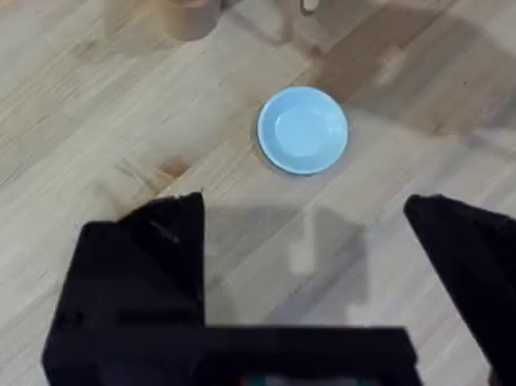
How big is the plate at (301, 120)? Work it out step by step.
Actual size ~ 7.9 cm
Edges: (258, 130), (347, 130)
Size in pixels = 347 - 258 = 89 px
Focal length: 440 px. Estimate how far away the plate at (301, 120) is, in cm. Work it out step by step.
Depth = focal length * actual size / size in pixels = 440 * 7.9 / 89 = 39.1 cm
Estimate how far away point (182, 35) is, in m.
0.401
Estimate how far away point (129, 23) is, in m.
0.412
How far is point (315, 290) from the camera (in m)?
0.376
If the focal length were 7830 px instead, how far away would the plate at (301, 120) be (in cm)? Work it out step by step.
Depth = focal length * actual size / size in pixels = 7830 * 7.9 / 89 = 695.0 cm
